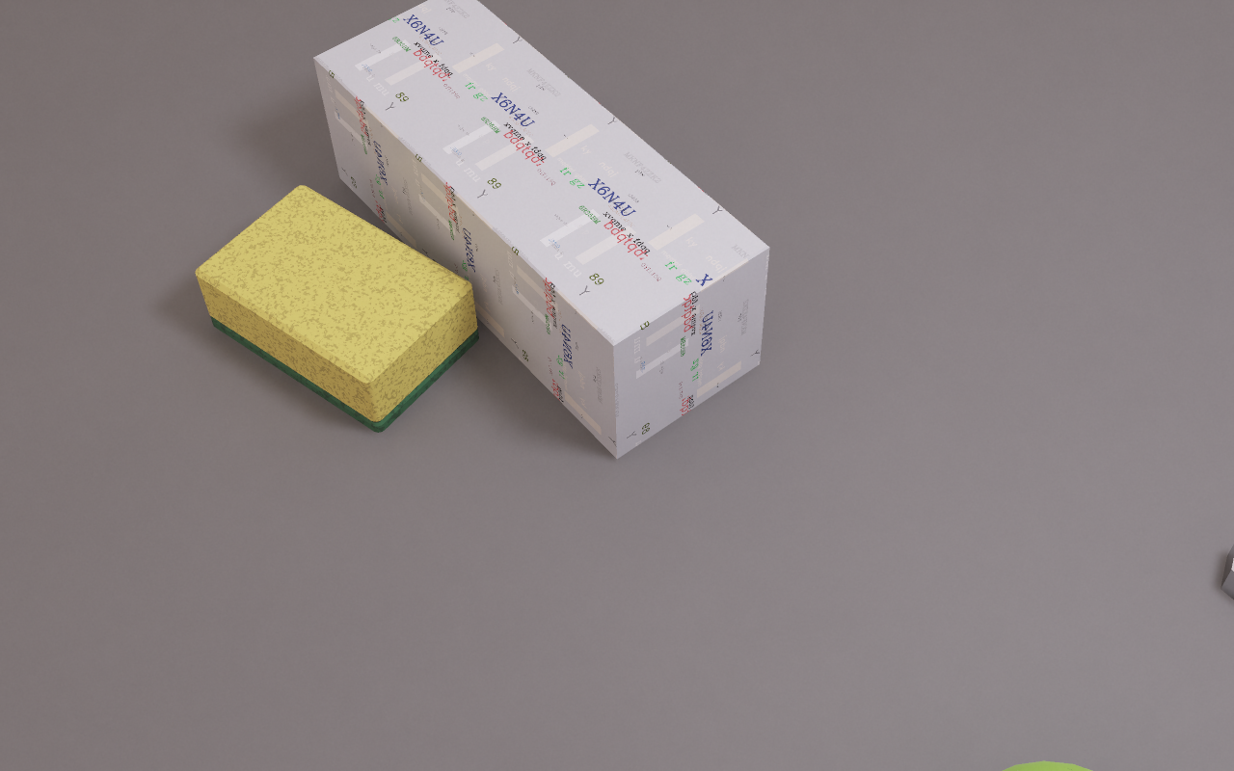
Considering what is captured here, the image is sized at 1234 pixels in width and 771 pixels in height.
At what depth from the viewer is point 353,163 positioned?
67.0 cm

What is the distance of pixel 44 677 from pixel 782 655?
25.8 centimetres

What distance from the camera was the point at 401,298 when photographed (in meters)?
0.607

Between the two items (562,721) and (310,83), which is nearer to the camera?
(562,721)

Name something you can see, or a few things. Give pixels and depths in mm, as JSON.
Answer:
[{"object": "box", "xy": [548, 217], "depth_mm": 583}]

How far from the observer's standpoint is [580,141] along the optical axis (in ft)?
1.992

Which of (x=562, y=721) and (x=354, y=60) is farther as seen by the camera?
(x=354, y=60)

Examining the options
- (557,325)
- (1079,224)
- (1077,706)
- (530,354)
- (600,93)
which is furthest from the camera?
(600,93)

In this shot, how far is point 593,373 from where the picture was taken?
22.59 inches

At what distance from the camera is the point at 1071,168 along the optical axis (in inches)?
27.24

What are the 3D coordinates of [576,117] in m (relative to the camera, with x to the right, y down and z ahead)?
(-0.016, -0.105, 0.616)

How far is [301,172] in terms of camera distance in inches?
27.51

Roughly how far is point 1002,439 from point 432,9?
0.292 m

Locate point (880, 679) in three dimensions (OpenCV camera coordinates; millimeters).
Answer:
(91, 102, 542)

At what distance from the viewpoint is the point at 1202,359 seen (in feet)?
2.051

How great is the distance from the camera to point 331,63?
0.638 m

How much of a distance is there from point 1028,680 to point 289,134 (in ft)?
1.316

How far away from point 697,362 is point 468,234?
0.101 m
